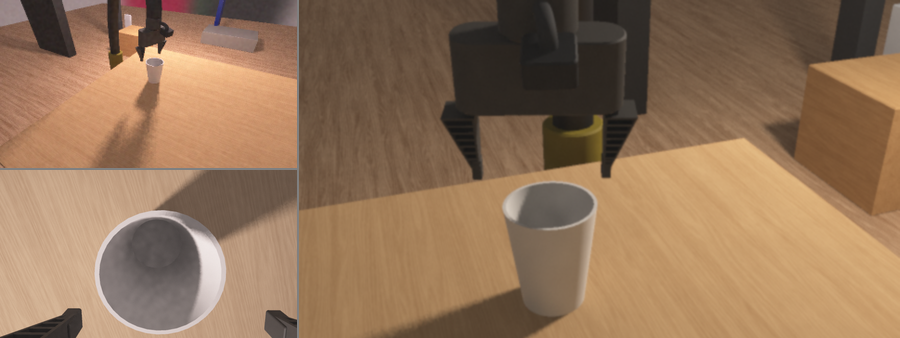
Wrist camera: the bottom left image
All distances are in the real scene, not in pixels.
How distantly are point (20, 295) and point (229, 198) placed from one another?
25.6 centimetres

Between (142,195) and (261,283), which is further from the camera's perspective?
(261,283)

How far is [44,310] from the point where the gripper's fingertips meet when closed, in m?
0.194

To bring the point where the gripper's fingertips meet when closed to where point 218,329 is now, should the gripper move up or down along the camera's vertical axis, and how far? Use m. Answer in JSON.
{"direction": "down", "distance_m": 0.053}

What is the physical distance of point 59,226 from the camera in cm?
24.0

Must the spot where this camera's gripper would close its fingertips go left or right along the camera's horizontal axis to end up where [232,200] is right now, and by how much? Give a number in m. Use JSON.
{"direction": "right", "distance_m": 0.072}

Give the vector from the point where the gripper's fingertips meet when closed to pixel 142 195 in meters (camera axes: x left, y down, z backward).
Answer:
(0.020, -0.098, -0.100)

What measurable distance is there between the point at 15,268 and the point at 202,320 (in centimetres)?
22.3

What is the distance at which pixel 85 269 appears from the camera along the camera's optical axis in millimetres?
252

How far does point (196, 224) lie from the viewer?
13.6 centimetres

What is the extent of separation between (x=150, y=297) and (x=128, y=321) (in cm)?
4.2

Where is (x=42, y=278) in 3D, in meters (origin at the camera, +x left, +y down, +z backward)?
(0.120, 0.028, -0.256)

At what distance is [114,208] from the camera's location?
235 mm

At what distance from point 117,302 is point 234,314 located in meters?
0.165

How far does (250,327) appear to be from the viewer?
268 mm

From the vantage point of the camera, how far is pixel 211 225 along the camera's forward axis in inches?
9.37

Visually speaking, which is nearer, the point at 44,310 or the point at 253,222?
the point at 253,222

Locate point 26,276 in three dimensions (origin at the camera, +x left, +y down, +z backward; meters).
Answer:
(0.138, 0.025, -0.255)

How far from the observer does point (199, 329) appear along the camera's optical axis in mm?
270

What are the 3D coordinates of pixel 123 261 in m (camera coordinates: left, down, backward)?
(0.023, 0.006, -0.202)

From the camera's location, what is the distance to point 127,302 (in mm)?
170

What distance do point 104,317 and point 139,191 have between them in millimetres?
150

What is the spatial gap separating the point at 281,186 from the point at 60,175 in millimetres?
223

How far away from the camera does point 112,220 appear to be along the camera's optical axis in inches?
9.37
